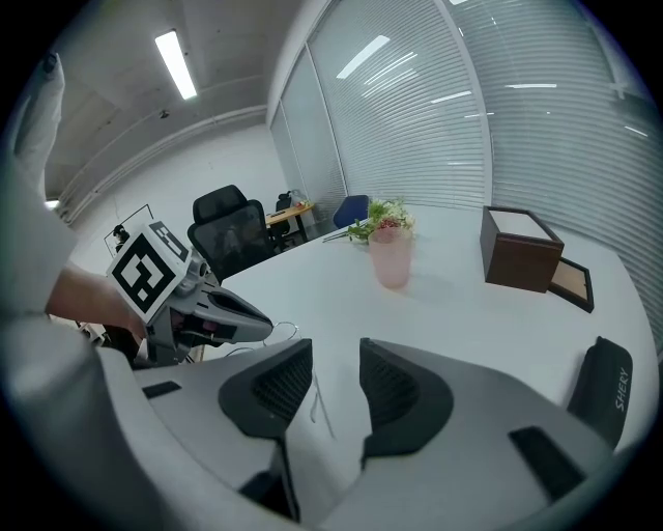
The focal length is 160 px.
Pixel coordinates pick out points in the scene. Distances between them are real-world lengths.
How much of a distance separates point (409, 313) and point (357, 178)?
1206mm

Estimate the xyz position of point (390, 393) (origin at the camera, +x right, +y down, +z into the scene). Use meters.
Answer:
(0.031, 0.073, 0.071)

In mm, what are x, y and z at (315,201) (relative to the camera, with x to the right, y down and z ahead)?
(-282, -888, 2139)

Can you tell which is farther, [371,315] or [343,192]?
[343,192]

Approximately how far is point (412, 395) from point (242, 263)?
1162 millimetres

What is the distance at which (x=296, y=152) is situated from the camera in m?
1.96

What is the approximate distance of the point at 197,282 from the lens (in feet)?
0.49

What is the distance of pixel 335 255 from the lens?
46.9cm

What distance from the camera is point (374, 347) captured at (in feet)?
0.30

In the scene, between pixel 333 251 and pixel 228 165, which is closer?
pixel 333 251

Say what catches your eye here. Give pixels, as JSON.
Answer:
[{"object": "glasses", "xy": [319, 404]}]

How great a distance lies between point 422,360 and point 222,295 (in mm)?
230

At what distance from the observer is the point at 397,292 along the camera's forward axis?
270mm

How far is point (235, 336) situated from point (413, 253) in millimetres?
395

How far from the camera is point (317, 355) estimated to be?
202 mm

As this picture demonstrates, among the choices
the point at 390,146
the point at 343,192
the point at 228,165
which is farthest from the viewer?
the point at 228,165

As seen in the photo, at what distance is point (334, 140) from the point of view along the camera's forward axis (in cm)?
115.4

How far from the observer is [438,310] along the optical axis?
8.31 inches
